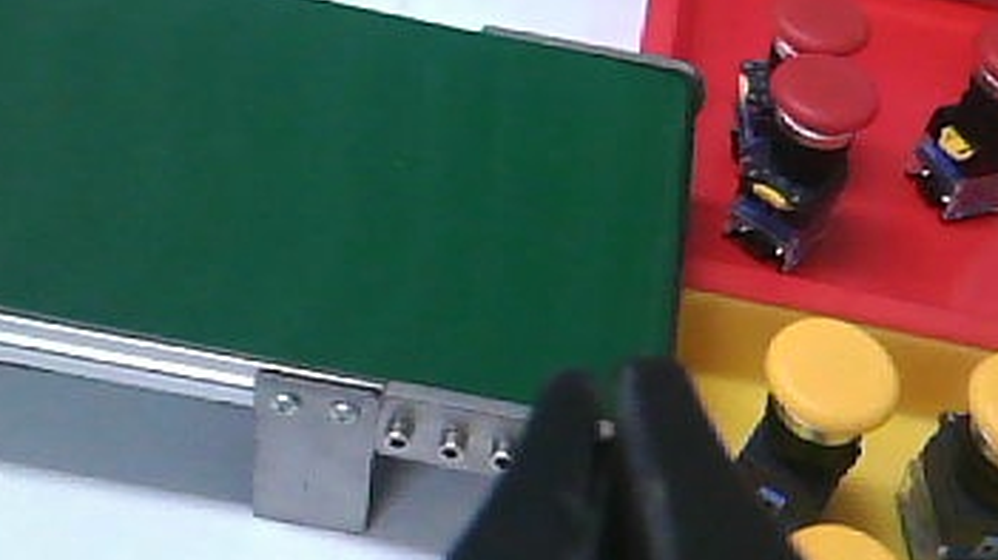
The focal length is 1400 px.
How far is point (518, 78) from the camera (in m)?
0.468
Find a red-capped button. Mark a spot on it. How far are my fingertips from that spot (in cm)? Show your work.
Where the fingertips would meet: at (644, 479), depth ≈ 11.7 cm
Red-capped button: at (817, 21), depth ≈ 50.9 cm
Ahead = object depth - fingertip depth = 50.9 - 11.7 = 39.2 cm
Right of the fingertips ≈ 7.3 cm
Down from the fingertips ≈ -5.9 cm
Straight-line distance = √(ahead² + right² + down²) = √(39.2² + 7.3² + (-5.9)²) = 40.3 cm
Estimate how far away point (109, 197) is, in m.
0.400
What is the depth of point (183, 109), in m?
0.430
